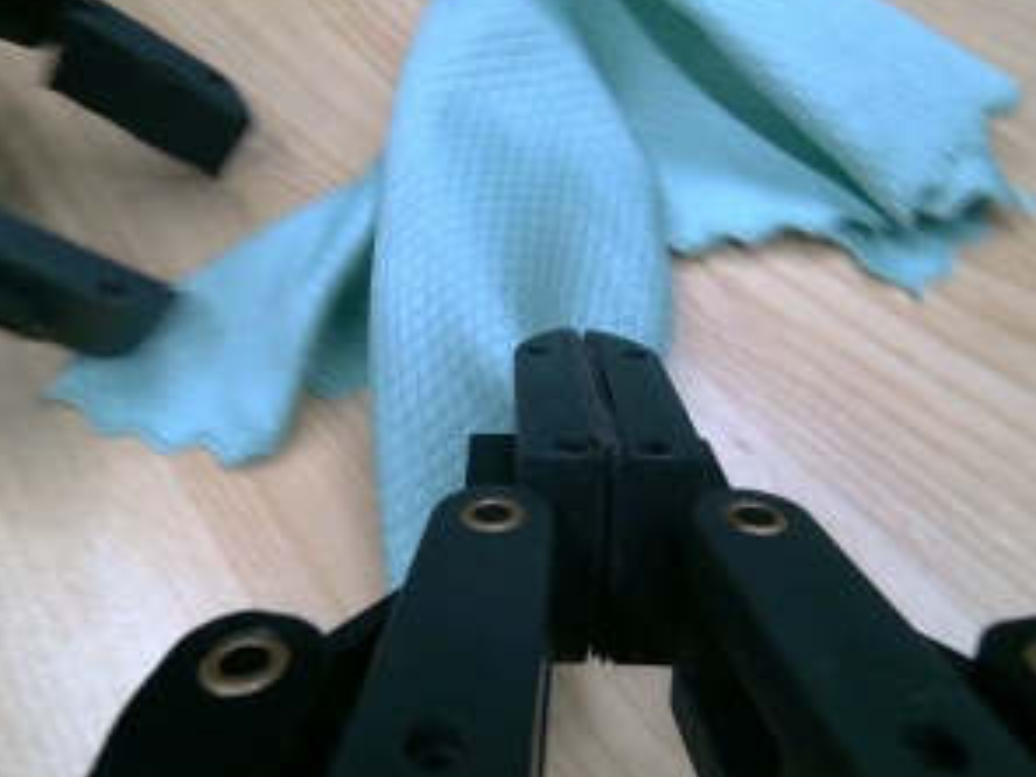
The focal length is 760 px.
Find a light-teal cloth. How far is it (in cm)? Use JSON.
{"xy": [684, 99], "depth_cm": 17.7}
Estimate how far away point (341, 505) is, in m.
0.137
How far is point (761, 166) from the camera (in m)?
0.169
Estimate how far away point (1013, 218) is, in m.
0.166
